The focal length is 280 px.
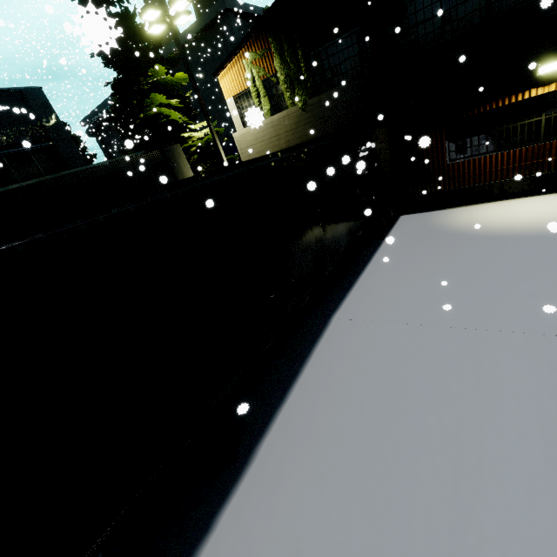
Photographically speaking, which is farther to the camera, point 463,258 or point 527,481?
point 463,258

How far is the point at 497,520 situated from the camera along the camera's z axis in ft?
9.30

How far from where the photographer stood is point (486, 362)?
172 inches

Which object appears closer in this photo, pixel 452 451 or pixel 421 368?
pixel 452 451

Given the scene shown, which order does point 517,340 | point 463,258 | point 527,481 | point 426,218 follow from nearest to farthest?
point 527,481, point 517,340, point 463,258, point 426,218

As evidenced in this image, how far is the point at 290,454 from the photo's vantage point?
13.5 ft

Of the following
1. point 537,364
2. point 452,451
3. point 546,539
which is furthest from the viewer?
point 537,364

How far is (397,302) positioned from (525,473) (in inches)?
147

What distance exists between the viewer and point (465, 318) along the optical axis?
17.4ft

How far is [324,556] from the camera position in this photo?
3029 millimetres

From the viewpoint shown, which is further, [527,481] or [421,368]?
[421,368]

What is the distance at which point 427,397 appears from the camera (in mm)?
4188

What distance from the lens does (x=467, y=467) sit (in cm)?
329

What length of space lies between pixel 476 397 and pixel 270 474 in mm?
3130

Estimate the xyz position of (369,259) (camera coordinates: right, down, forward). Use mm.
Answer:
(2982, -614, 9133)

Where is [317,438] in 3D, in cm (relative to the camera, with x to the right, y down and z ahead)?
(58, 241, 420)

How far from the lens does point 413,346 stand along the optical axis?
16.6ft

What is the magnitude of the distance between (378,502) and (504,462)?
1.53 metres

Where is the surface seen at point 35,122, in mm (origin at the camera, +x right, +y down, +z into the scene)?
(-12603, -8094, 14430)

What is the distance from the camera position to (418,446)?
3.66 meters

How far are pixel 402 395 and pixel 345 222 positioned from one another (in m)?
4.61

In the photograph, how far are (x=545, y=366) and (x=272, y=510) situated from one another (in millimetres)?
4293

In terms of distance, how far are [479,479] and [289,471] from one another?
2.29 metres
